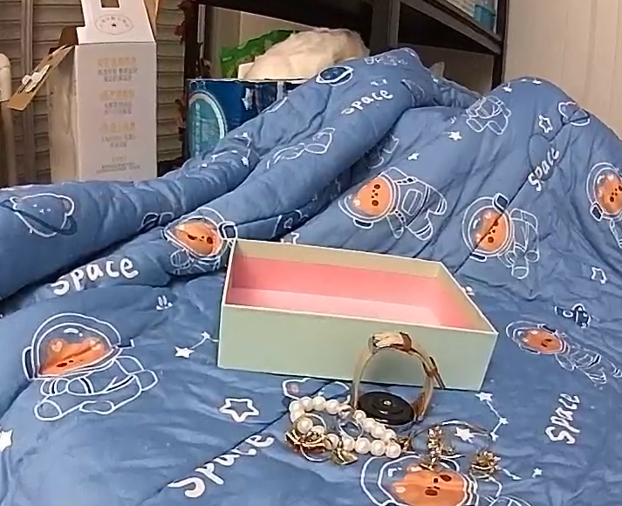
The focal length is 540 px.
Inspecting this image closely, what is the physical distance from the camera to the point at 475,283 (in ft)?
1.898

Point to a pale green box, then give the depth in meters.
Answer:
(352, 356), 0.364 meters

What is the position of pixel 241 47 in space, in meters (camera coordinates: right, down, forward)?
(-0.226, -0.752, 1.831)

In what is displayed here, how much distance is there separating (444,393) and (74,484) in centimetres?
25.9

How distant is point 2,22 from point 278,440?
152.5 centimetres

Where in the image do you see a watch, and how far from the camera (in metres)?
(392, 376), 0.371 metres

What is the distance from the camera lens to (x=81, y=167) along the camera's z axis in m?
0.680

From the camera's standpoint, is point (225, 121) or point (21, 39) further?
point (21, 39)

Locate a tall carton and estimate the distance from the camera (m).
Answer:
[114,97], 0.679 m

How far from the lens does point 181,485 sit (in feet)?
0.775

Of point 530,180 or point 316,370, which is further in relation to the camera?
point 530,180

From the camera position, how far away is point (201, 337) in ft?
1.276

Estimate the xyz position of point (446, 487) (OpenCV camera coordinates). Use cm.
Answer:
(7.9, 12.6, 27.2)

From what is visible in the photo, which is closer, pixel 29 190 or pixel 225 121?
pixel 29 190

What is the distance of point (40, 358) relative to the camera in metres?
0.312

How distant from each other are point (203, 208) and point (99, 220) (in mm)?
119

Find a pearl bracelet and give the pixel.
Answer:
(344, 433)

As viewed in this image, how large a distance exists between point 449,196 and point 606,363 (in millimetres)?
245

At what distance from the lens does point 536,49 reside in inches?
56.51

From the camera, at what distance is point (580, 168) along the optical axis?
0.623m

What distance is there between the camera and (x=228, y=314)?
34.7 centimetres
